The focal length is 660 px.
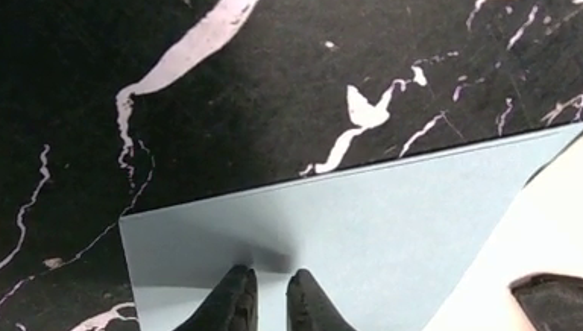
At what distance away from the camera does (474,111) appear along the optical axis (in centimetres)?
12.8

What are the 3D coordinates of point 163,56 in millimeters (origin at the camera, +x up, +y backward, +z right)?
(15, -93, -18)

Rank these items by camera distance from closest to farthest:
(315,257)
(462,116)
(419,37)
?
(419,37), (462,116), (315,257)

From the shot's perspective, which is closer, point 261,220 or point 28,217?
point 28,217

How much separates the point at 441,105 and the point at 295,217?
37 millimetres

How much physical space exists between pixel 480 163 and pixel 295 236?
43mm

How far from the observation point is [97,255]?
12.4cm

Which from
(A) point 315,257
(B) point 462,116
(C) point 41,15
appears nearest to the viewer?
(C) point 41,15

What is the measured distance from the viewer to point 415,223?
153 millimetres

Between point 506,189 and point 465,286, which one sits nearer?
point 506,189

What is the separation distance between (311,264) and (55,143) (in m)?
0.072

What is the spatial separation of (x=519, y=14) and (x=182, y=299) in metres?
0.091

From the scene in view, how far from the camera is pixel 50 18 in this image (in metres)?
0.083

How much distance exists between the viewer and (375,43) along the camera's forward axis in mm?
105

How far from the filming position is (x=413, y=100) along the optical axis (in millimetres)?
120

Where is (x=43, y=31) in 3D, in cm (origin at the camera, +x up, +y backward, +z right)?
(1.7, -8.4, -3.2)

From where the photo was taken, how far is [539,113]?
0.448 feet

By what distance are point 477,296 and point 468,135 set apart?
7.9 cm

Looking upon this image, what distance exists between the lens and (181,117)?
0.104 m

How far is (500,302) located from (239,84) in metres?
0.134

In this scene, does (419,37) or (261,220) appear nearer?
(419,37)

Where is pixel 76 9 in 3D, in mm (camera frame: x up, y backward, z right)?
(20, -83, -27)

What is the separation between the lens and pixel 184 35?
0.092m
